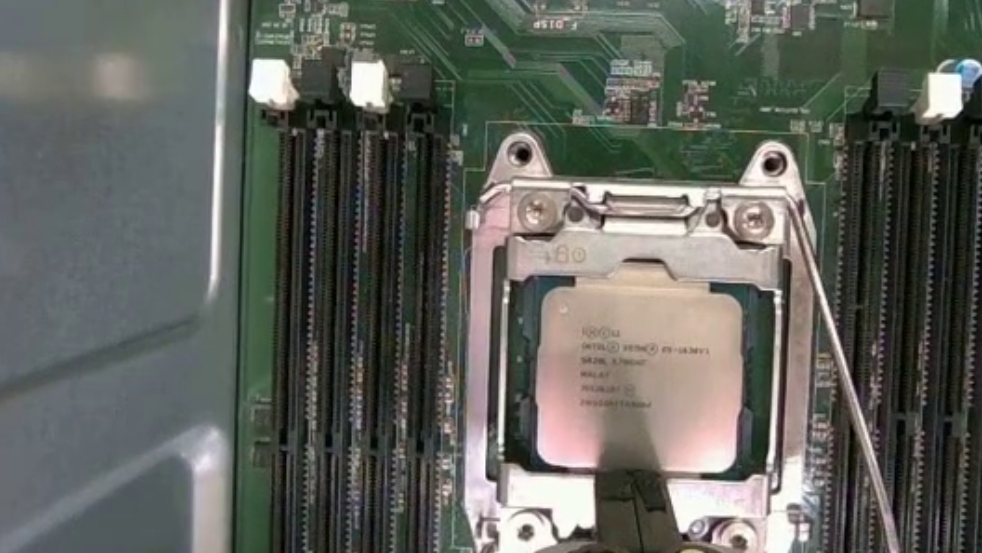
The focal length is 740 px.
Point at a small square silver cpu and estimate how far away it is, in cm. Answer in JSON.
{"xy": [640, 349], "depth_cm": 15.5}
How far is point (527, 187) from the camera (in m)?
0.159
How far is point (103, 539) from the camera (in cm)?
13.2
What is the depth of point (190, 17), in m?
0.148
